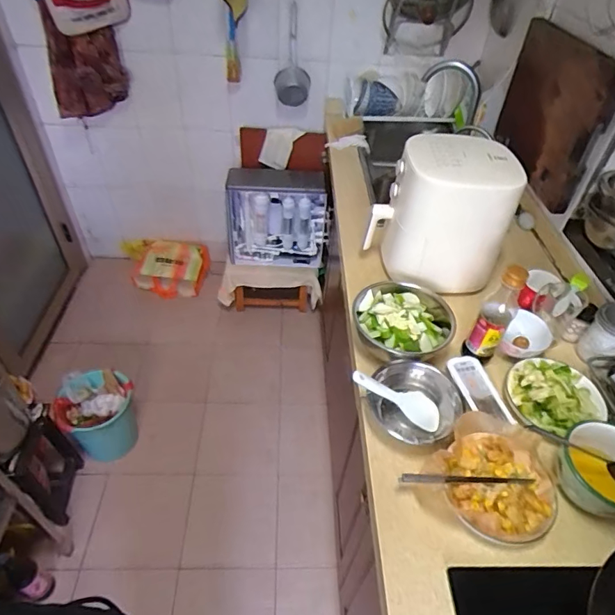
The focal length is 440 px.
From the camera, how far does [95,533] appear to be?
1335 millimetres

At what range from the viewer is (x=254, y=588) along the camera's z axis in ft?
4.203

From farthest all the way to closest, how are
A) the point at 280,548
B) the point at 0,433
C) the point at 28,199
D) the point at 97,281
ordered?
the point at 97,281 → the point at 28,199 → the point at 280,548 → the point at 0,433

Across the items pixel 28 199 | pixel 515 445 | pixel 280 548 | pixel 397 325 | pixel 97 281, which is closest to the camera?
pixel 515 445

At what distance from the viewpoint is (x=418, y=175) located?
3.100ft

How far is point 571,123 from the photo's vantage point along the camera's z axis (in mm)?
1050

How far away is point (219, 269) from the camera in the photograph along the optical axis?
2170 millimetres

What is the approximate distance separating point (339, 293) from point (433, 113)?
0.777 metres

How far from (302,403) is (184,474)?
0.480m

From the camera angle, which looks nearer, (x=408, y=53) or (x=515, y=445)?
(x=515, y=445)

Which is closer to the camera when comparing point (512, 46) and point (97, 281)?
point (512, 46)

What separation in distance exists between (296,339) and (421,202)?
1.059 metres

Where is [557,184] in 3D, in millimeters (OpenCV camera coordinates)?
(620, -304, 1101)

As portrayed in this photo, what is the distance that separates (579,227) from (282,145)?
1101 mm

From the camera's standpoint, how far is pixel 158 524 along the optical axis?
138.6cm

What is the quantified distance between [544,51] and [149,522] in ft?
5.983

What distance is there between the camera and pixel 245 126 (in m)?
1.809

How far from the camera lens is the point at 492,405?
0.841 metres

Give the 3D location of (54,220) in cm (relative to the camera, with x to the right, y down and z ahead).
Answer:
(-105.3, -36.4, 185.0)

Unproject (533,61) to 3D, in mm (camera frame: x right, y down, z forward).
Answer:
(661, -720, 1301)

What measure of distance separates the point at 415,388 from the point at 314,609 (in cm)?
81.4

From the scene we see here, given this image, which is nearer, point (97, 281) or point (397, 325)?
point (397, 325)

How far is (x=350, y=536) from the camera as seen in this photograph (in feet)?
4.056
